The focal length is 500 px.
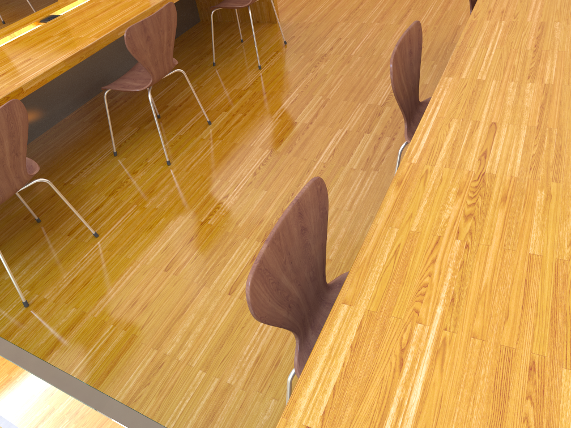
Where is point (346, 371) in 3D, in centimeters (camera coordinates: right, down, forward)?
(11, 27, 87)

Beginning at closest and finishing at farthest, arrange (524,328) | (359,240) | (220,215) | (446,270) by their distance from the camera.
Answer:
(524,328) → (446,270) → (359,240) → (220,215)

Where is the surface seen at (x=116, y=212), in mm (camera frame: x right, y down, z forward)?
(-786, -7, 2336)

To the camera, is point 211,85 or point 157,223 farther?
point 211,85

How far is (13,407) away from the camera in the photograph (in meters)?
1.10

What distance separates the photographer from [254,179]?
2386 millimetres

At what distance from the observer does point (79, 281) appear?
2016mm

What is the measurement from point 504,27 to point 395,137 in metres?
0.75

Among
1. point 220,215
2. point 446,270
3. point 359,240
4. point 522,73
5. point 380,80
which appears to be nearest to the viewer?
point 446,270

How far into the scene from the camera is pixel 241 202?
89.1 inches

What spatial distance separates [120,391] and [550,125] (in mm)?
1497

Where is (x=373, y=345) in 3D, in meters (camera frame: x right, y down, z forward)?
(0.16, 0.24, 0.90)

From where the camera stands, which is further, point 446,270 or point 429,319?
point 446,270

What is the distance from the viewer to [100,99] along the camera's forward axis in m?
3.31

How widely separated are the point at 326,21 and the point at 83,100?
1871 mm

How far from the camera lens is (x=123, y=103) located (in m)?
3.22

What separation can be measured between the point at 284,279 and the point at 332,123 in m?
1.74

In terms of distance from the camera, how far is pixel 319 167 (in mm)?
2389

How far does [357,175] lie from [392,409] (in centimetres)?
158

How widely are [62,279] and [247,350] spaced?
2.92ft

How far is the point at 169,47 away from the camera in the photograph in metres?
2.46

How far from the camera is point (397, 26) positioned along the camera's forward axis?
141 inches
